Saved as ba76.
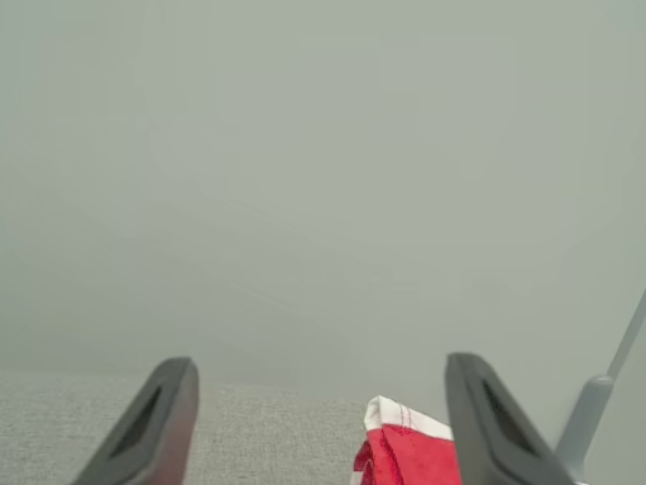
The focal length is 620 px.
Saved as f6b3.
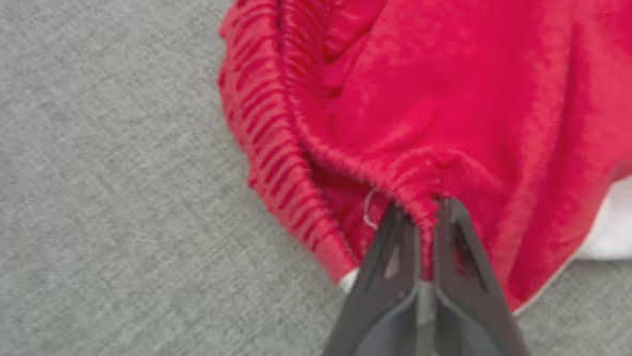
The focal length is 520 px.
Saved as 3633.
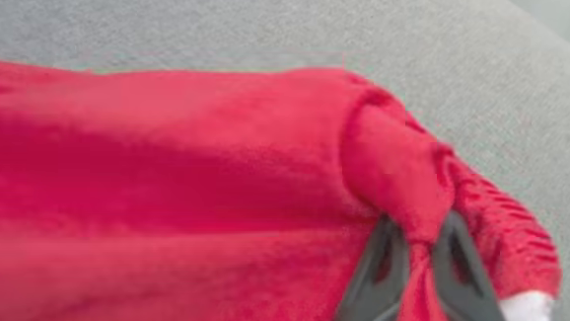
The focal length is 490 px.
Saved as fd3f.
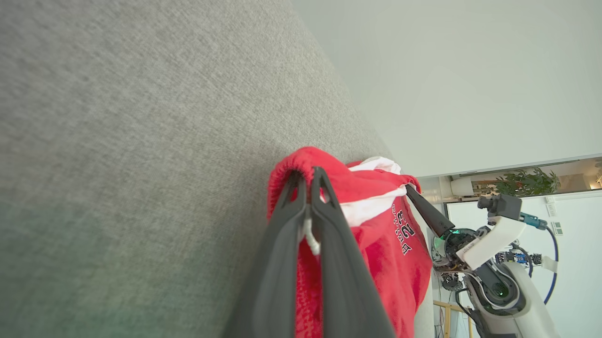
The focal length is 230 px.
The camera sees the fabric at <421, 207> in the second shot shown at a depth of 0.095 m.
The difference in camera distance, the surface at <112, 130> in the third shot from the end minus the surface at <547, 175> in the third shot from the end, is 0.036 m.
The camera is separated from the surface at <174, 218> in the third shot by 0.155 m.
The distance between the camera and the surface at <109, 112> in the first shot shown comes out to 0.612 m.
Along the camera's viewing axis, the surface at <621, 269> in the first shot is 0.797 m out.
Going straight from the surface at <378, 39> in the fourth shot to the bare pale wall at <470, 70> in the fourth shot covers 0.245 m.
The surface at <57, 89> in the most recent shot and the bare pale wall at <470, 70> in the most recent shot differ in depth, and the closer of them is the surface at <57, 89> in the most recent shot.
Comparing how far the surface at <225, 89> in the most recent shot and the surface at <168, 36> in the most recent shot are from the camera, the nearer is the surface at <168, 36> in the most recent shot.
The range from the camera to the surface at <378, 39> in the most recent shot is 0.524 m.
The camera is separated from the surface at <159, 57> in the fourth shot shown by 0.097 m.
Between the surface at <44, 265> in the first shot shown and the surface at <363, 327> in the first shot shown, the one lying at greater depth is the surface at <363, 327> in the first shot shown.
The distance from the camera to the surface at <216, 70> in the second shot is 0.137 m.
